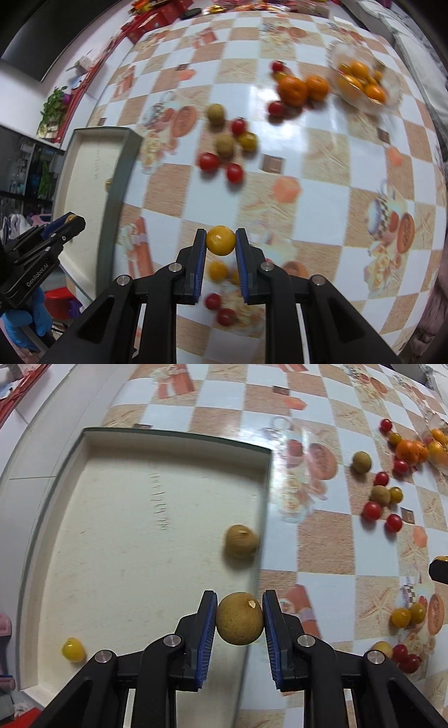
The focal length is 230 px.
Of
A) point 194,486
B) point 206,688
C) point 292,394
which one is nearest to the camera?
point 206,688

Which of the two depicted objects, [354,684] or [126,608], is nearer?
[354,684]

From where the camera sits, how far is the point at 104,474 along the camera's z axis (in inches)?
8.54

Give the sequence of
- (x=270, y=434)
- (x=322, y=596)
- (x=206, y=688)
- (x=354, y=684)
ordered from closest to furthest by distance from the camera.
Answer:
1. (x=354, y=684)
2. (x=206, y=688)
3. (x=322, y=596)
4. (x=270, y=434)

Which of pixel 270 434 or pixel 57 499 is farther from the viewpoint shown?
pixel 270 434

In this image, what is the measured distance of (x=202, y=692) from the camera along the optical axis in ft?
0.556

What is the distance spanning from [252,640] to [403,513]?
25.5 cm

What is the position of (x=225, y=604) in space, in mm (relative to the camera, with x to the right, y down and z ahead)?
(0, 29, 110)

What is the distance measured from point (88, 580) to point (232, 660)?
14.9 centimetres

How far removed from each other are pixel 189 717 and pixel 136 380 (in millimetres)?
430

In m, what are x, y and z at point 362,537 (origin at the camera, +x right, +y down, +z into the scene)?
(0.146, -0.009, 0.212)

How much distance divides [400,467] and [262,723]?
1.110ft

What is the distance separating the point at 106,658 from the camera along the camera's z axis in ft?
0.214

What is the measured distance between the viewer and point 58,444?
912mm

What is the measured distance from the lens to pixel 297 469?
23.2 centimetres

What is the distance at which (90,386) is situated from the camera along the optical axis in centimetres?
103.4

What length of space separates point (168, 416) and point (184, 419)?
0.069ft

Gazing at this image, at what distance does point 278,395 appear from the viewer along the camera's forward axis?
26.7 centimetres

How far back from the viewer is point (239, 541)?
0.184m

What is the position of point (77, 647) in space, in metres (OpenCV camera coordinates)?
(-0.133, 0.091, 0.161)

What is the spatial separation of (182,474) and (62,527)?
141 millimetres

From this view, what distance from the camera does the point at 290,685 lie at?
2.46 inches

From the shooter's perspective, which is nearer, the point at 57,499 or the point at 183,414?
the point at 57,499
